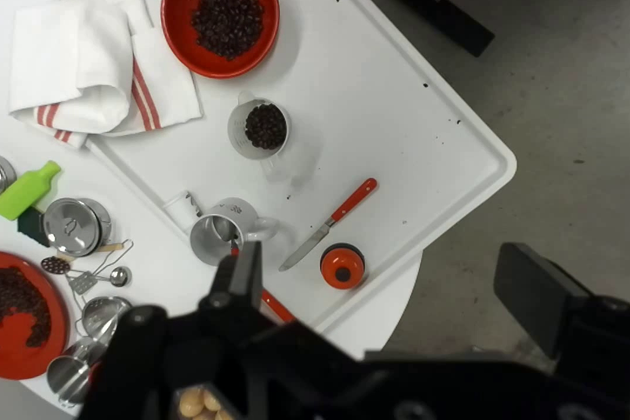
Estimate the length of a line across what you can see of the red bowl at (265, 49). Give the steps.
True size ~ 15.7 cm
Edges: (166, 37), (276, 37)
Size in pixels = 276 - 166 = 110 px
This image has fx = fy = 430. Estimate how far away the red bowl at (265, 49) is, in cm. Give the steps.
Distance from the camera = focal length * true size / size in pixels = 430 * 15.7 / 110 = 61.4 cm
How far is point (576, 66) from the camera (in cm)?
127.5
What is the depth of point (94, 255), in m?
0.757
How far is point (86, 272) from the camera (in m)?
0.766
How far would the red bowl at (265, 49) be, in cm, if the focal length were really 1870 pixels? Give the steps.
Distance from the camera = focal length * true size / size in pixels = 1870 * 15.7 / 110 = 266.9 cm
